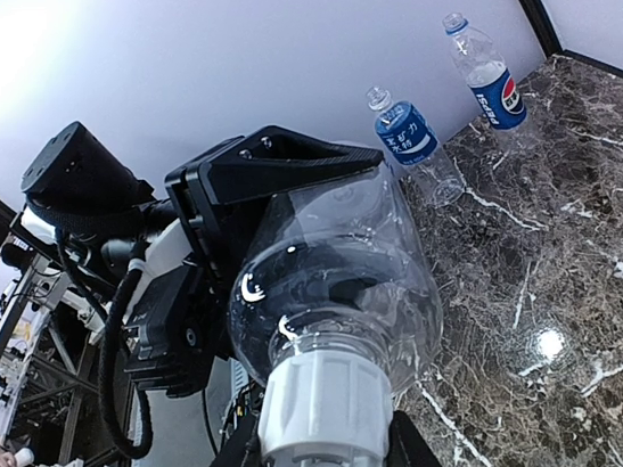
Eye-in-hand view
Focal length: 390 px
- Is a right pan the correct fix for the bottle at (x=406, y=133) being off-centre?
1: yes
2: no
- 1
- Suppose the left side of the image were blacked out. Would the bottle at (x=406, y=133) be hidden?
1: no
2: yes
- 1
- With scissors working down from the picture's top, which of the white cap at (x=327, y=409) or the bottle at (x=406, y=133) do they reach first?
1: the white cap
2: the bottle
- 2
